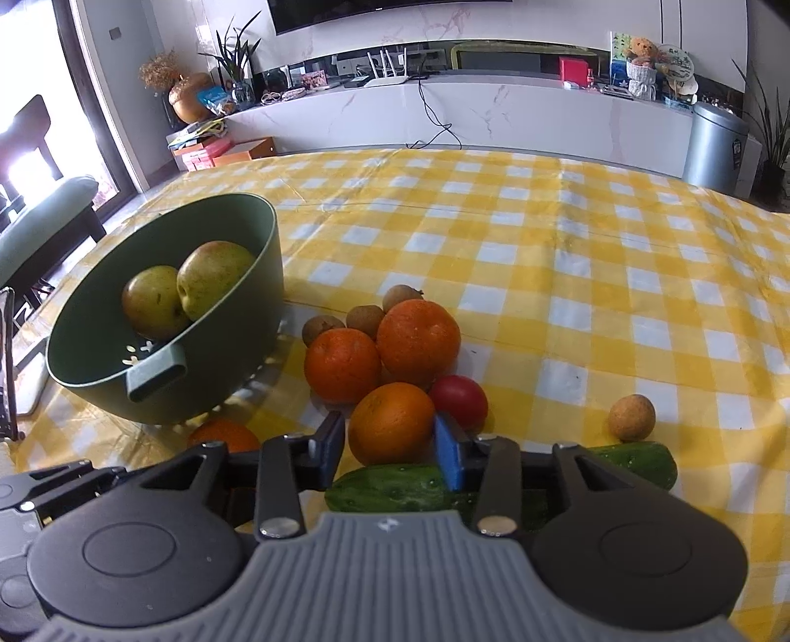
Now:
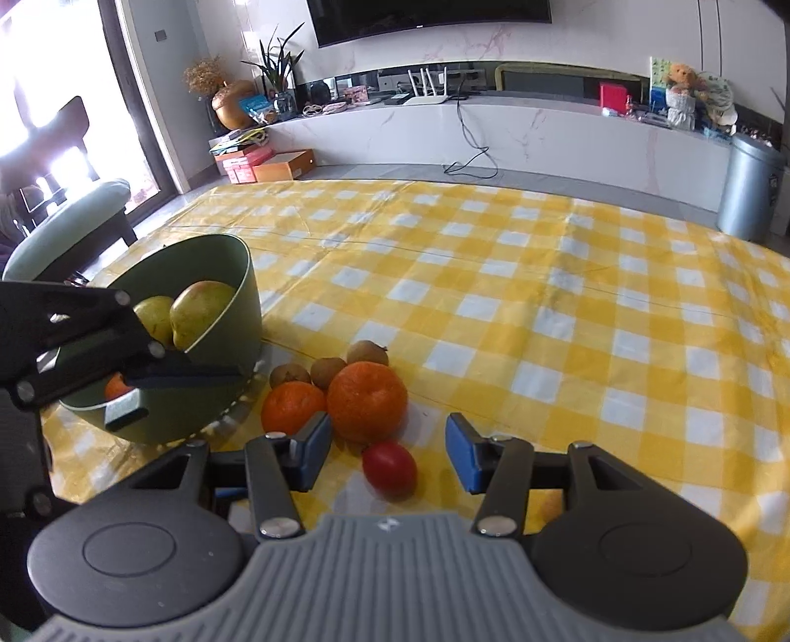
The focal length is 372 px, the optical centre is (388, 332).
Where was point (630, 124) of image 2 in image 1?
[593, 96]
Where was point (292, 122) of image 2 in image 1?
[251, 111]
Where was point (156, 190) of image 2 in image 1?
[114, 192]
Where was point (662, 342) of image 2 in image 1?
[670, 277]
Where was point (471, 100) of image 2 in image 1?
[432, 79]
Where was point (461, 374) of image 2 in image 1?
[499, 312]
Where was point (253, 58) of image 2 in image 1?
[209, 50]
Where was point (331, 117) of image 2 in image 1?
[291, 103]
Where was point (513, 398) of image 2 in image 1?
[554, 329]
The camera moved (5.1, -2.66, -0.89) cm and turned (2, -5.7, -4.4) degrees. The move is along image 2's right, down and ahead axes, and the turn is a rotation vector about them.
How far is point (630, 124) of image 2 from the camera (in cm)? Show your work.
Same point in image 1: (593, 96)
Lens distortion: too large to triangulate
Depth by eye ≈ 106.6 cm
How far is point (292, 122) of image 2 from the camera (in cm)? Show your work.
Same point in image 1: (251, 111)
Lens distortion: too large to triangulate
Depth by eye ≈ 184.1 cm
